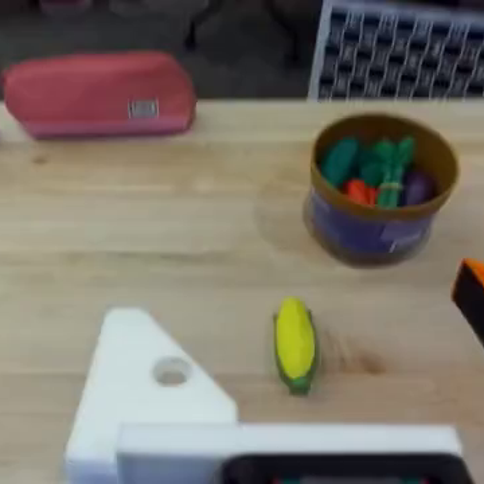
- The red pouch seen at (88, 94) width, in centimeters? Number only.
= 9.8
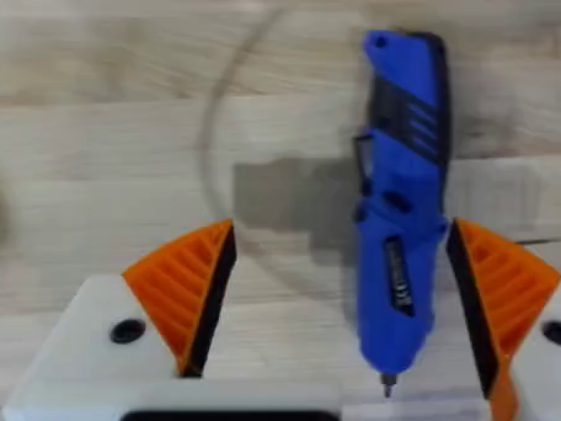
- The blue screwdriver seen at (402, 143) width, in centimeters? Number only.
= 4.9
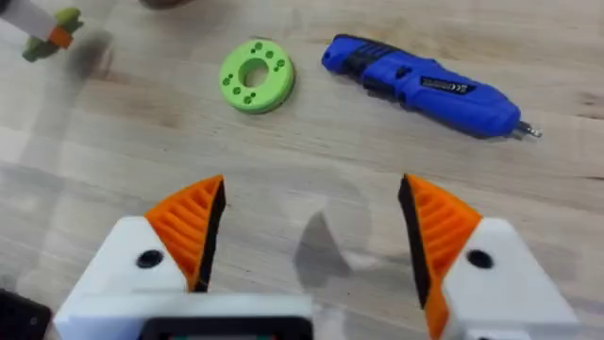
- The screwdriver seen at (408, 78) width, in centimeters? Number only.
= 4.8
